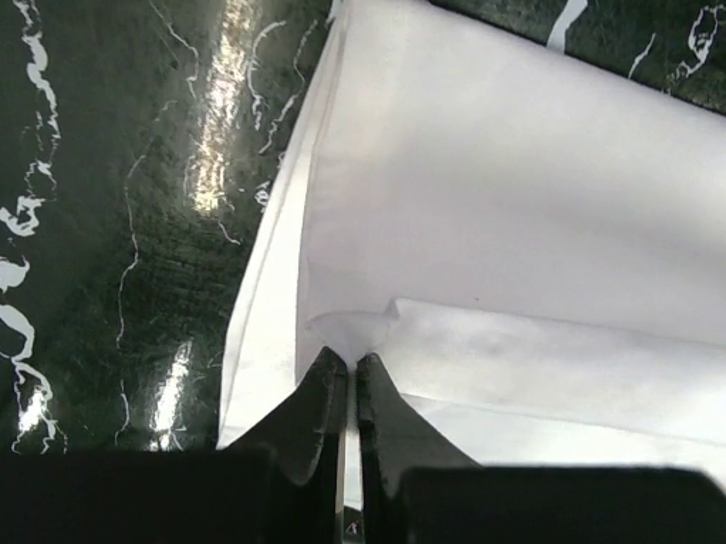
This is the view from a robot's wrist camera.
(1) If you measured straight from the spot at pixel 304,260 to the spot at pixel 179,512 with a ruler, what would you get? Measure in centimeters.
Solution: Roughly 20.7 cm.
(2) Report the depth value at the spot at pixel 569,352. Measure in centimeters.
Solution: It's about 25.7 cm away.
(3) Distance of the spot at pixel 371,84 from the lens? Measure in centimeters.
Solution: Depth: 20.0 cm.
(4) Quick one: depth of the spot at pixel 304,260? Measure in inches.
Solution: Somewhere near 9.3 in.
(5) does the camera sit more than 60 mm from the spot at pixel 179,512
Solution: nope
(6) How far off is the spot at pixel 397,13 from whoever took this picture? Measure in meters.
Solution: Looks like 0.189 m.
